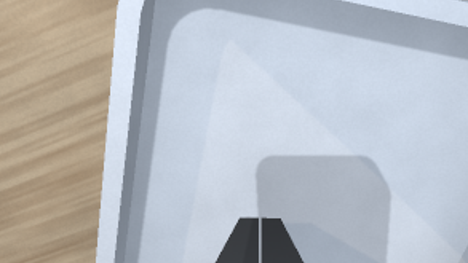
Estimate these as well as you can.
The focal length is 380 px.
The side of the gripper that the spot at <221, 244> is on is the left.
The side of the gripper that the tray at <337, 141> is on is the right.
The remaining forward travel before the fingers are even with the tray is 0.010 m.
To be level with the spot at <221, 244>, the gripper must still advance 0.010 m.
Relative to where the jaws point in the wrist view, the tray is 0.026 m up.
